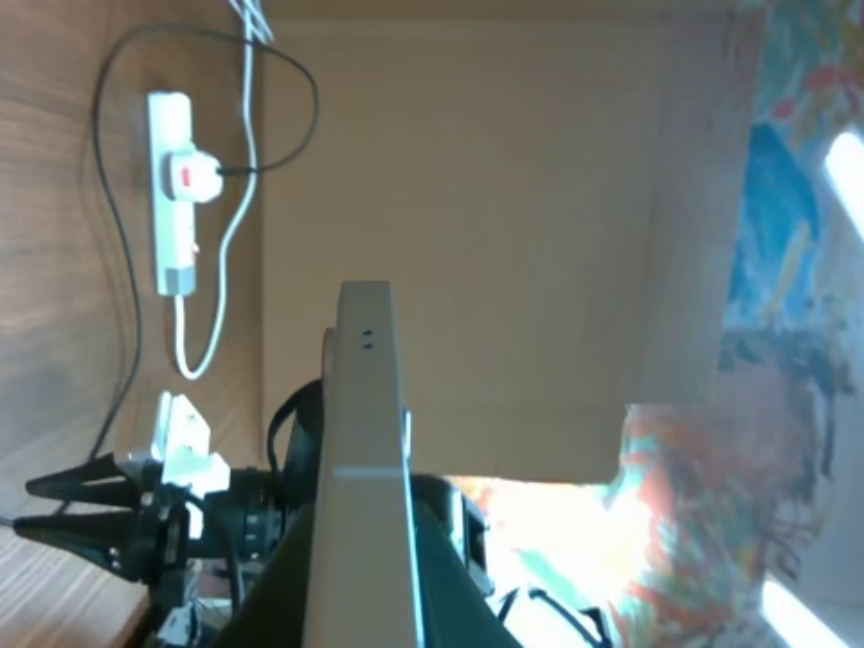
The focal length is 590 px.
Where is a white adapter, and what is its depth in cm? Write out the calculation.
Position in the image: (184, 168)
Edge pixels: (182, 94), (191, 292)
Apparent span = √((191 - 182)² + (292 - 94)²) = 198 px
True span ≈ 20.5 cm
Depth = focal length × true span / apparent span = 590 × 20.5 / 198 = 61.1 cm
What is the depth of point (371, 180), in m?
0.965
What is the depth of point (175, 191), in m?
0.571
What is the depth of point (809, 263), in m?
2.303
